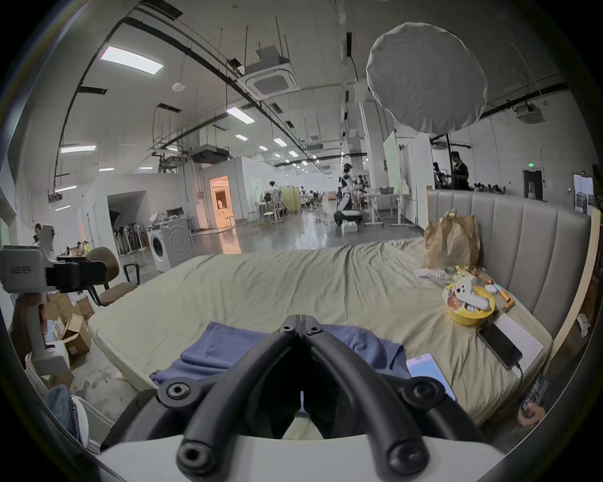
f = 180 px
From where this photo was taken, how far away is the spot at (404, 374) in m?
0.27 m

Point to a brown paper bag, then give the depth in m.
(451, 242), 0.59 m

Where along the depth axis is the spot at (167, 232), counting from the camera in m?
2.25 m

